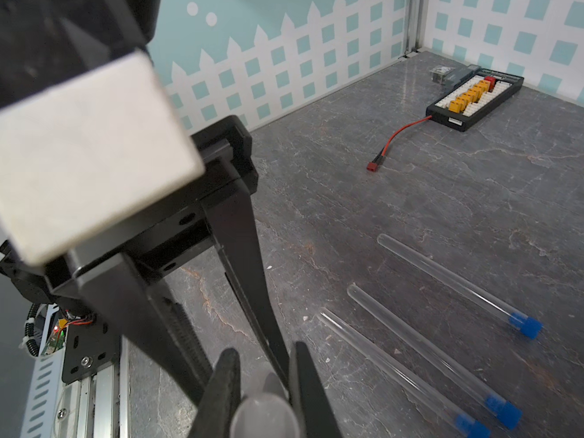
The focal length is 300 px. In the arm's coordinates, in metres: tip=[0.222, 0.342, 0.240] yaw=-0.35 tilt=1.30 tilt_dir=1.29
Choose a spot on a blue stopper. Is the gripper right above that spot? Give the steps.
Blue stopper: pixel (477, 433)
Spot straight below the gripper: (259, 371)
Offset right in the image ≈ 0.124 m
Offset up in the image ≈ 0.024 m (measured in the arm's xy plane; from this camera angle, the point appears below the landing spot)
Image right, in the arm's axes = (cos(yaw), sin(yaw)) = (cos(-0.35), sin(-0.35)) = (0.939, -0.343)
Image up, in the arm's axes = (-sin(yaw), cos(yaw)) = (0.343, 0.939)
Move = offset right × image right + offset up × image up = 0.124 × (0.939, -0.343) + 0.024 × (0.343, 0.939) = (0.125, -0.020) m
Goal = tip + move = (0.222, 0.342) + (0.125, -0.020) = (0.347, 0.322) m
Distance to move = √(0.125² + (-0.020)²) = 0.127 m
Lined up (within 0.02 m)? 0.127 ≥ 0.02, so no
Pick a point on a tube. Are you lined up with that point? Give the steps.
Tube: pixel (482, 297)
Spot straight below the gripper: (259, 371)
Offset right in the image ≈ 0.180 m
Offset up in the image ≈ 0.128 m
Image right, in the arm's axes = (cos(yaw), sin(yaw)) = (cos(-0.35), sin(-0.35)) = (0.939, -0.343)
Image up, in the arm's axes = (-sin(yaw), cos(yaw)) = (0.343, 0.939)
Move = offset right × image right + offset up × image up = 0.180 × (0.939, -0.343) + 0.128 × (0.343, 0.939) = (0.213, 0.058) m
Goal = tip + move = (0.222, 0.342) + (0.213, 0.058) = (0.435, 0.400) m
Distance to move = √(0.213² + 0.058²) = 0.221 m
Lined up (within 0.02 m)? 0.221 ≥ 0.02, so no
